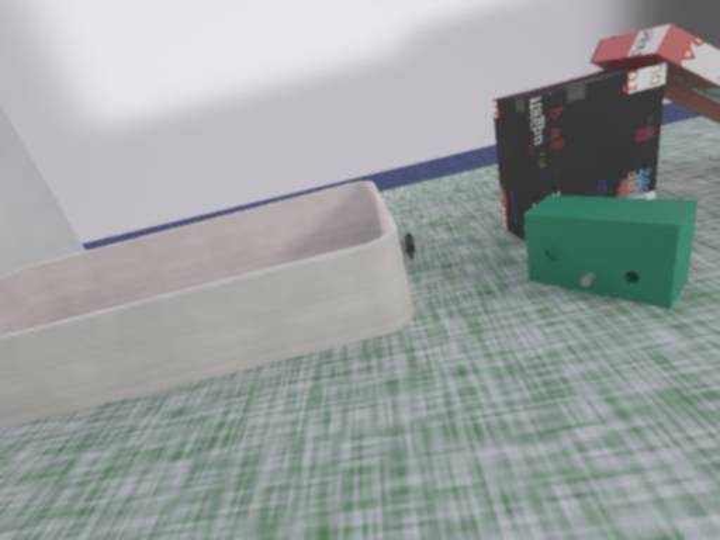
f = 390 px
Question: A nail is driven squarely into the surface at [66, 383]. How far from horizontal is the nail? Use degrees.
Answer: Around 0 deg

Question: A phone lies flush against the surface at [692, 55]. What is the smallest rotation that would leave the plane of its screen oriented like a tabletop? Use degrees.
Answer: Around 90 deg

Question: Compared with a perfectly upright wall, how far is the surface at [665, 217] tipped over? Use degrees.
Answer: Around 88 deg

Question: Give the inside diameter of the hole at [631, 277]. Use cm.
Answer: Around 0.7 cm

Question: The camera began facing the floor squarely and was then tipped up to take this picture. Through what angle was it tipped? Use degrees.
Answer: Around 66 deg

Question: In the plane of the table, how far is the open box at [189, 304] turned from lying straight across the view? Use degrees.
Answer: Around 4 deg

